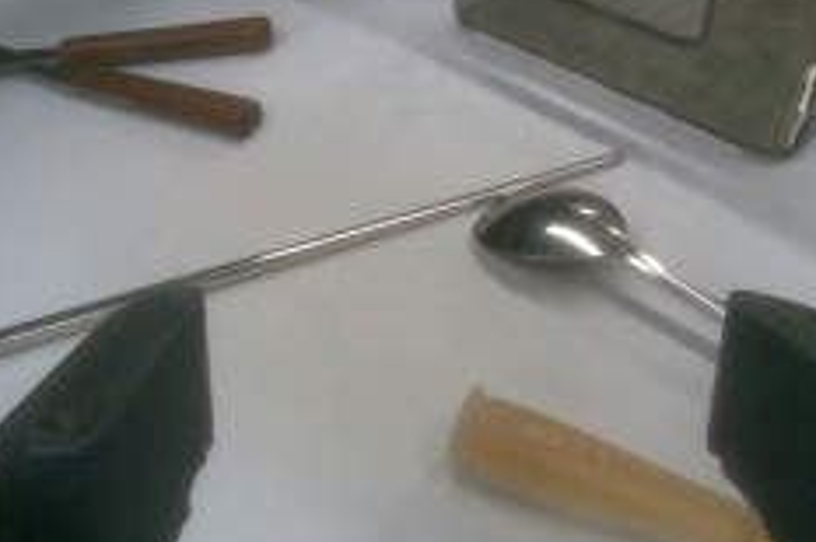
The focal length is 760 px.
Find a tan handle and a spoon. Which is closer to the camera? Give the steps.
Tan handle: at (520, 449), depth ~ 18.0 cm
Spoon: at (548, 229), depth ~ 23.2 cm
Compare the depths: 18.0 < 23.2
Answer: tan handle
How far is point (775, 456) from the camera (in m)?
0.087
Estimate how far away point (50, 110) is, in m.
0.326
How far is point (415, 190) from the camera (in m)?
0.263
